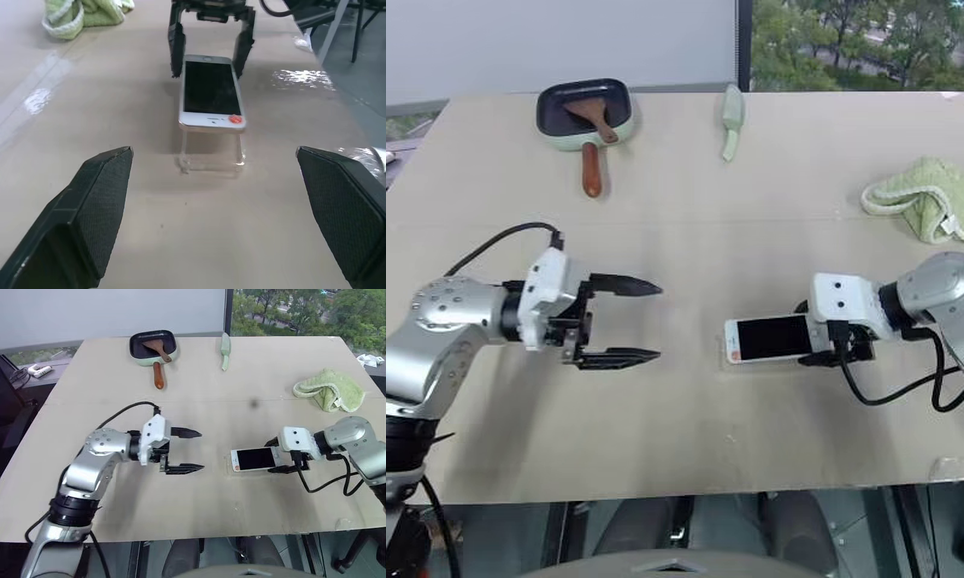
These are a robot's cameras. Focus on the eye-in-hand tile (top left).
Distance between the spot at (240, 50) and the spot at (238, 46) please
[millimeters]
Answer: 6
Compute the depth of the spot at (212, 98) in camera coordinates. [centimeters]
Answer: 21.6
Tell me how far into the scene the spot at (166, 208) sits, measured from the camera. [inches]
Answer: 7.2
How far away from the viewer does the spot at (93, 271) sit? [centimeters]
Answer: 6.6
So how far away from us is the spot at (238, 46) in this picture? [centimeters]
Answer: 24.9
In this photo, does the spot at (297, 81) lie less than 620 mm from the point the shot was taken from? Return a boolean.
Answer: True
